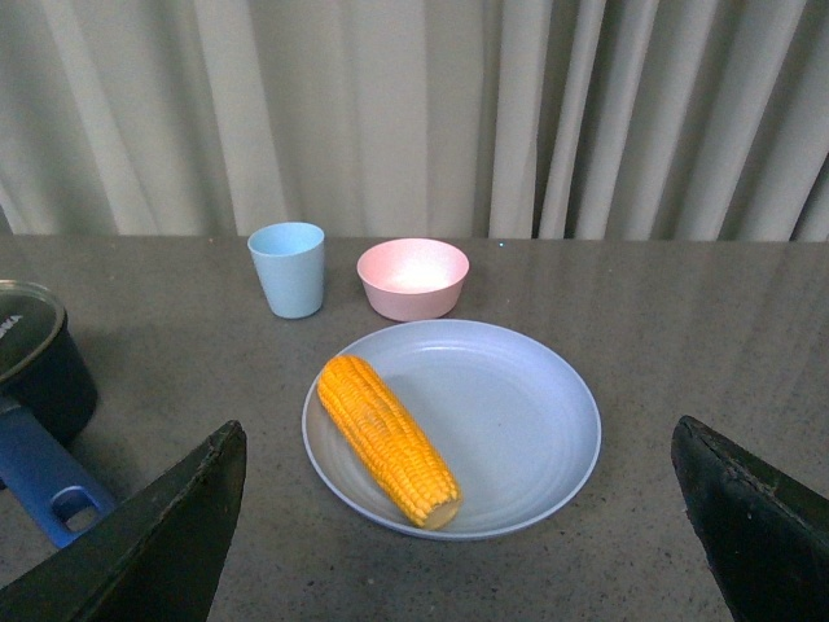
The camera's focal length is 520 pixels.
**How far apart are the jaw tips and the plate seen at 505,408? A rough figure will do.**
34 cm.

**How far apart are the jaw tips and the corn seen at 386,439? A rough figure will do.**
25 cm.

